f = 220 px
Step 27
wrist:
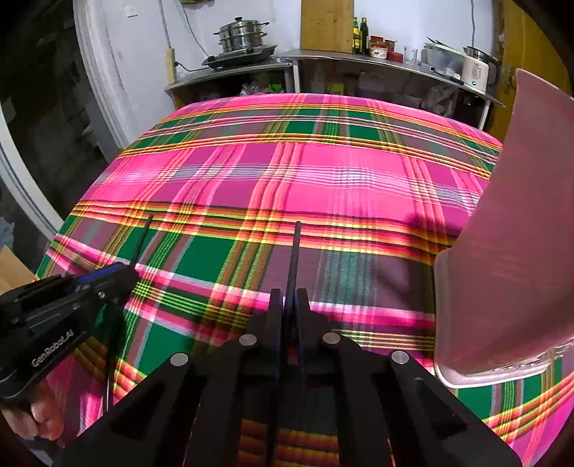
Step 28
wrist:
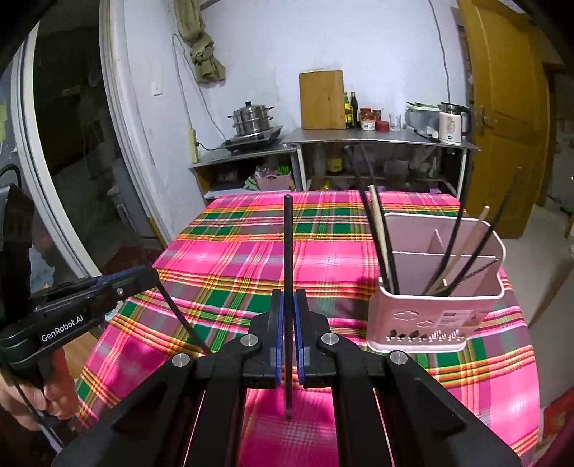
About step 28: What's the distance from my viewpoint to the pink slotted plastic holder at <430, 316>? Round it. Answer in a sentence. The pink slotted plastic holder at <430, 316> sits 18cm from the camera.
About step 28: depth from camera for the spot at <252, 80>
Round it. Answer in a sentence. The z-distance from the camera to the spot at <252, 80> is 134cm.
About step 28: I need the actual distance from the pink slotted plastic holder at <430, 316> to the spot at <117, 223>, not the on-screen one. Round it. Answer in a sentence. A string stretched from the pink slotted plastic holder at <430, 316> to the spot at <117, 223> would measure 346cm.
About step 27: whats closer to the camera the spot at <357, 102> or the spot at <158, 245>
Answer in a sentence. Of the spot at <357, 102> and the spot at <158, 245>, the one in front from the camera's view is the spot at <158, 245>.
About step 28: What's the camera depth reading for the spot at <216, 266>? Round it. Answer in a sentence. The spot at <216, 266> lies at roughly 42cm from the camera.
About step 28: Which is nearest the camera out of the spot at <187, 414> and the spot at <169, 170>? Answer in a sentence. Of the spot at <187, 414> and the spot at <169, 170>, the camera is closer to the spot at <187, 414>.
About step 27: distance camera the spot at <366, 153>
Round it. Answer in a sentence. The depth of the spot at <366, 153> is 21cm.
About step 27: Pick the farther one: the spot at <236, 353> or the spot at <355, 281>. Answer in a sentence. When the spot at <236, 353> and the spot at <355, 281> are compared by camera distance, the farther is the spot at <355, 281>.
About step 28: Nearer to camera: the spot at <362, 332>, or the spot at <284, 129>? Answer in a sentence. Depth-wise, of the spot at <362, 332> and the spot at <284, 129>, the nearer is the spot at <362, 332>.
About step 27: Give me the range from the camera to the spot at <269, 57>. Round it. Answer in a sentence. The estimated depth of the spot at <269, 57> from the camera is 91cm.
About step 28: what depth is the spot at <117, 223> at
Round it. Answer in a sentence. The z-distance from the camera to the spot at <117, 223> is 248cm.
